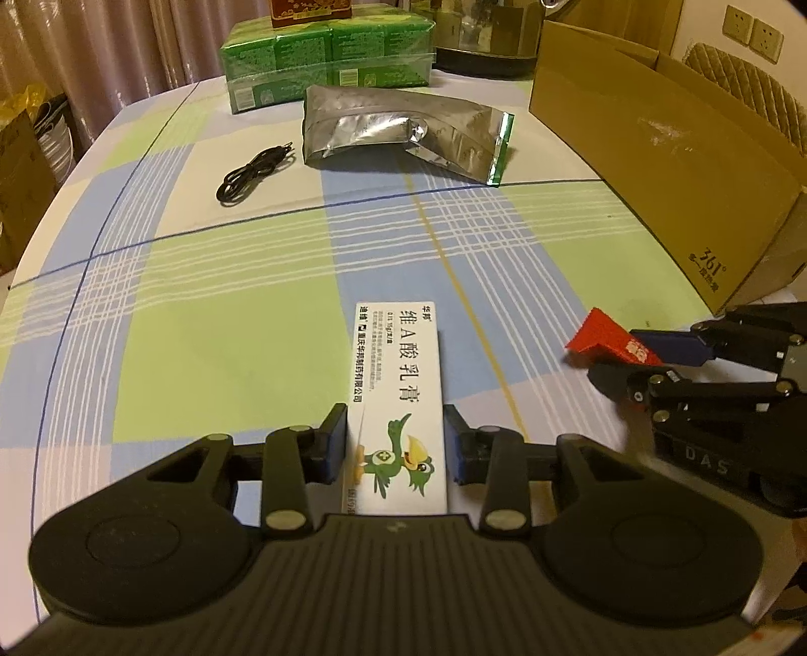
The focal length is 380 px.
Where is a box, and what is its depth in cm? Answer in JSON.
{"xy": [671, 152], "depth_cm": 21.4}
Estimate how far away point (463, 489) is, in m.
0.15
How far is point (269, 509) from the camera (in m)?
0.06
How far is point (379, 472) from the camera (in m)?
0.13
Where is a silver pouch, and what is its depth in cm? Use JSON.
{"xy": [404, 131], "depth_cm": 26.8}
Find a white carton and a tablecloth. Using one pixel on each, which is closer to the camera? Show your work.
White carton: at (399, 394), depth ≈ 14.6 cm
Tablecloth: at (227, 328), depth ≈ 20.3 cm
Compare the depths: 14.6 < 20.3
Closer: white carton
